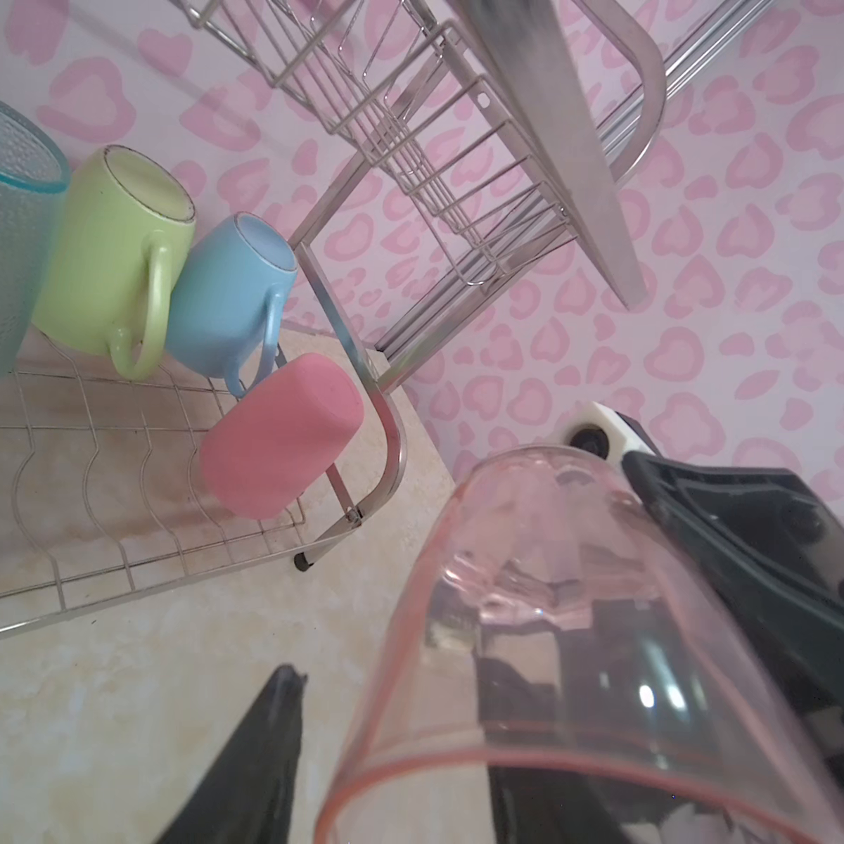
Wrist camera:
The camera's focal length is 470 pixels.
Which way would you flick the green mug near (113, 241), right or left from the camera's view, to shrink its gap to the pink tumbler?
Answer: right
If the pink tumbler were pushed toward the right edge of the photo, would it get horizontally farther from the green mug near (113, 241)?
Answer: yes
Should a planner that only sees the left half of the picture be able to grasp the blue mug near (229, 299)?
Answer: yes
